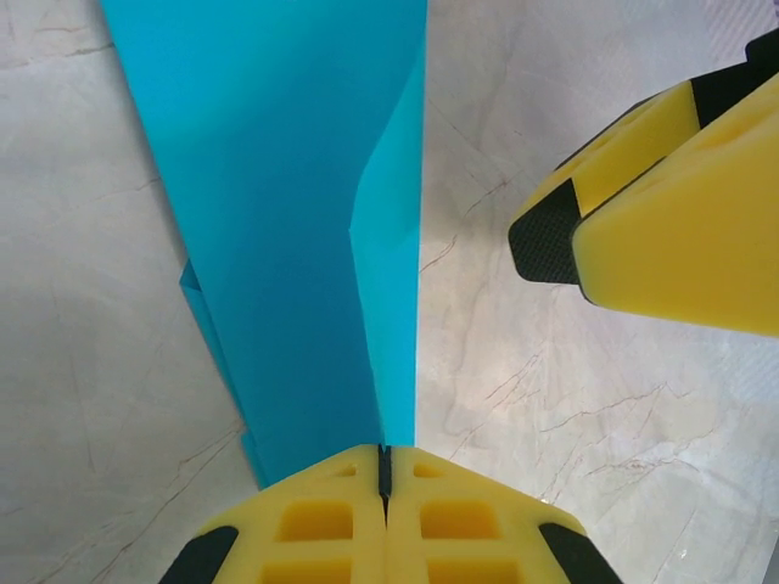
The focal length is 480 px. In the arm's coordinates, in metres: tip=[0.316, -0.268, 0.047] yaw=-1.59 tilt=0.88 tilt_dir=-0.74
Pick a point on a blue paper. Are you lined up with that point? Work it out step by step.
Blue paper: pixel (280, 106)
Going straight down, the gripper lands at: (330, 460)
Gap right in the image ~ -0.017 m
Gap up in the image ~ 0.079 m
Image right, in the arm's axes = (cos(yaw), sin(yaw)) = (cos(-1.59), sin(-1.59)) = (-0.019, -1.000)
Image up, in the arm's axes = (-sin(yaw), cos(yaw)) = (1.000, -0.019)
Move = gap right * image right + gap up * image up = -0.017 * (-0.019, -1.000) + 0.079 * (1.000, -0.019) = (0.079, 0.015) m
Goal = tip + move = (0.316, -0.268) + (0.079, 0.015) = (0.395, -0.253) m
Distance to move = sqrt(0.079**2 + 0.015**2) = 0.080 m
Lined up (within 0.02 m)? 0.080 >= 0.02, so no
